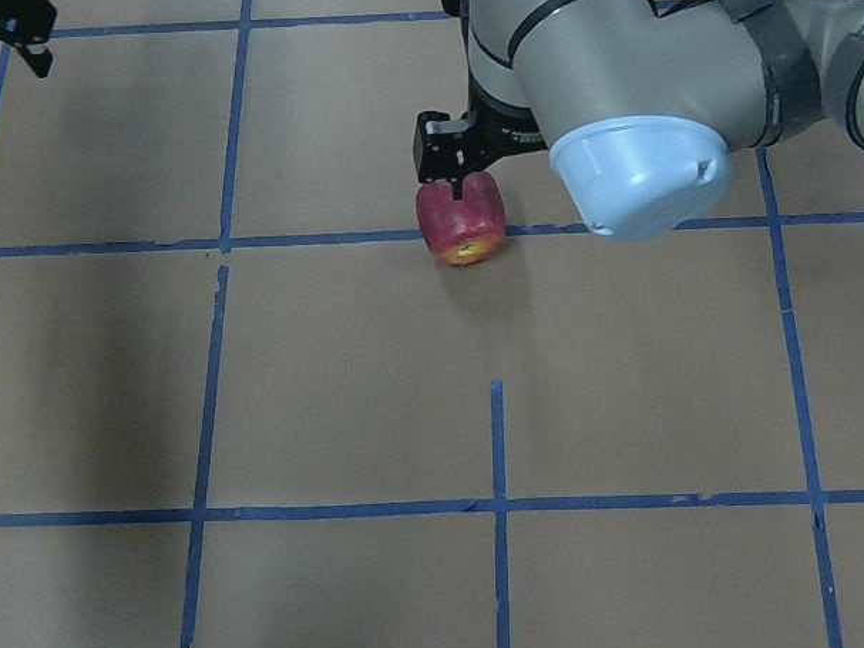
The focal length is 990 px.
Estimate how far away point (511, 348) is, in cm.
83.7
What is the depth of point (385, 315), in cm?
86.0
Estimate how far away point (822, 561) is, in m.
0.755
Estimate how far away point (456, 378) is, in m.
0.831
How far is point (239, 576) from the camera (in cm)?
77.4
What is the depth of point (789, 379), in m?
0.814
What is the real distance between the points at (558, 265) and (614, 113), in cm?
41.8
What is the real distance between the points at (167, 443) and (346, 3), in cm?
46.1
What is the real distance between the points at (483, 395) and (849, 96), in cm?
45.2
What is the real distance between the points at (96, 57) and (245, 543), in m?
0.511
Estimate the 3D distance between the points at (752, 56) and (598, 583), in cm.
45.7
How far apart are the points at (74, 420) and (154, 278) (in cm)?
13.9
